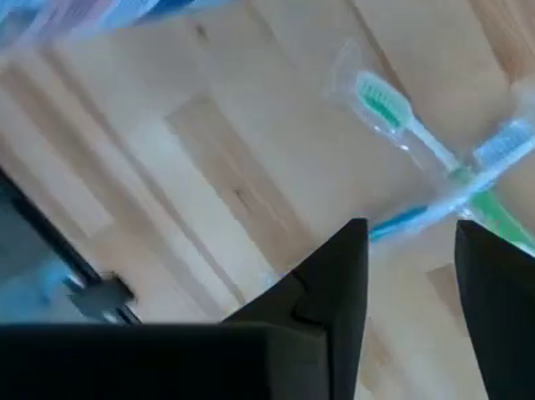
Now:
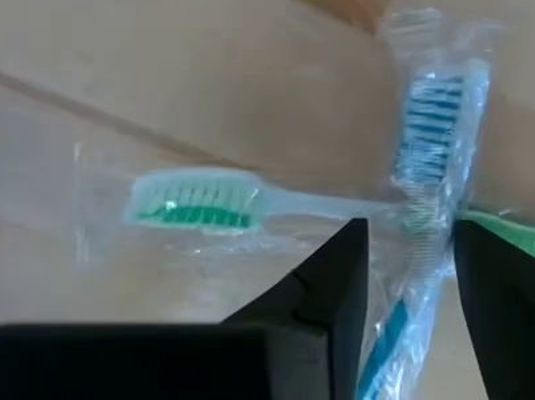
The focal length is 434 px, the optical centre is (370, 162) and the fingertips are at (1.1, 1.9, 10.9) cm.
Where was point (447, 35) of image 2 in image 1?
out of view
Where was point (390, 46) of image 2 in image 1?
[515, 94]
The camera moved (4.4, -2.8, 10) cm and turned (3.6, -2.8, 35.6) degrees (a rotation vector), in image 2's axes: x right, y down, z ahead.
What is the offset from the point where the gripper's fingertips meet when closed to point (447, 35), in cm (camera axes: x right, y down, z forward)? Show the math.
Same point in image 1: out of view, so can't triangulate
Estimated depth: about 9.7 cm
Right of the camera = (x - centre x) * depth / focal length = (447 - 370) * 9.7 / 434 = 1.7 cm
Down from the camera = (y - centre y) * depth / focal length = (35 - 162) * 9.7 / 434 = -2.8 cm
From the fingertips = (right, down, depth) - fingertips = (1.7, -2.8, 9.7) - (1.1, 1.9, 10.9) = (0.6, -4.7, -1.2) cm
Is that point where the fingertips would close? no
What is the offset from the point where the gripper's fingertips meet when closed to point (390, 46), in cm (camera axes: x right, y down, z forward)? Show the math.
Same point in image 1: (515, 94)
Lens distortion: small
With the camera's turn undone = (515, 94) rotated by (-3.6, 2.8, -35.6) degrees = (476, 41)
Disparity in x = 476 - 390 = 86 px
Pixels from centre = 476 - 370 = 106 px
Depth = (focal length * move right - pixels from centre * move ahead) / disparity = (434 * 4.4 - 106 * 10) / 86 = (1909.6 - 1060) / 86 = 849.6 / 86 = 9.9 cm
Right of the camera = (x - centre x) * depth / focal length = (390 - 370) * 9.9 / 434 = 0.5 cm
Down from the camera = (y - centre y) * depth / focal length = (46 - 162) * 9.9 / 434 = -2.6 cm
From the fingertips = (right, down, depth) - fingertips = (0.5, -2.6, 9.9) - (1.1, 1.9, 10.9) = (-0.6, -4.5, -1.0) cm
Is that point where the fingertips would close? no
